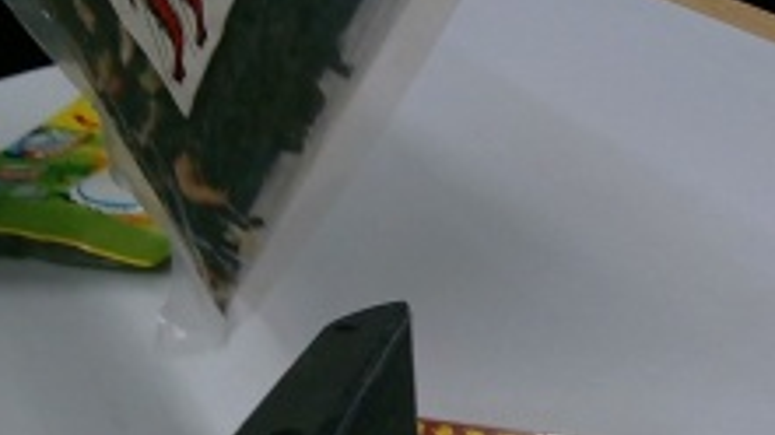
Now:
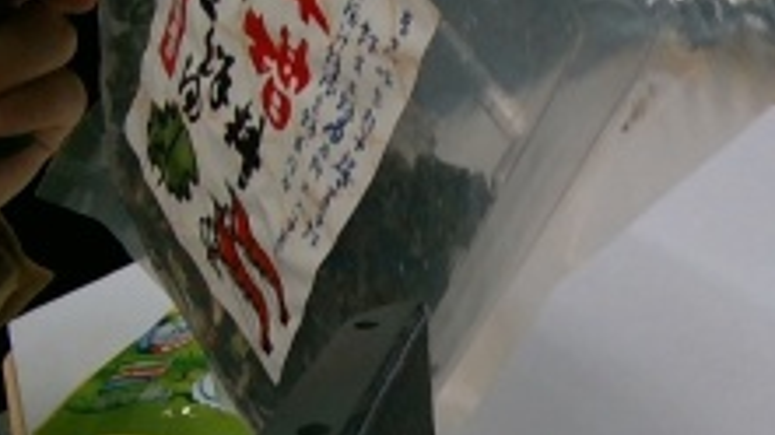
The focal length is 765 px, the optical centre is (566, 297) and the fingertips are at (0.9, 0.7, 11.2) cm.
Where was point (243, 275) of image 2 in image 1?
out of view
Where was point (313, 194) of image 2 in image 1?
out of view
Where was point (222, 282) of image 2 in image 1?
[136, 12]
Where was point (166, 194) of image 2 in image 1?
out of view
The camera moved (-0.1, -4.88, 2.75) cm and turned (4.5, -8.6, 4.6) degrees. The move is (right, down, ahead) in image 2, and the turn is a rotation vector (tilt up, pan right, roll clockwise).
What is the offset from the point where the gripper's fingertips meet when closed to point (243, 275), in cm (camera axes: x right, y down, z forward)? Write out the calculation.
In image 1: out of view, so can't triangulate
Depth by eye ≈ 20.0 cm
Right of the camera = (x − centre x) × depth ÷ focal length = (243 − 566) × 20.0 ÷ 765 = -8.4 cm
Down from the camera = (y − centre y) × depth ÷ focal length = (275 − 297) × 20.0 ÷ 765 = -0.6 cm
Offset = (right, down, depth) − fingertips = (-8.4, -0.6, 20.0) − (0.9, 0.7, 11.2) = (-9.3, -1.3, 8.8) cm
If I closed now, would that point be between the fingertips? no
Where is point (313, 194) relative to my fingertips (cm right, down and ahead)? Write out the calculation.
In image 1: out of view, so can't triangulate
Depth by eye ≈ 17.0 cm
Right of the camera = (x − centre x) × depth ÷ focal length = (313 − 566) × 17.0 ÷ 765 = -5.6 cm
Down from the camera = (y − centre y) × depth ÷ focal length = (194 − 297) × 17.0 ÷ 765 = -2.3 cm
Offset = (right, down, depth) − fingertips = (-5.6, -2.3, 17.0) − (0.9, 0.7, 11.2) = (-6.5, -3.0, 5.8) cm
If I closed now, would that point be between the fingertips? no
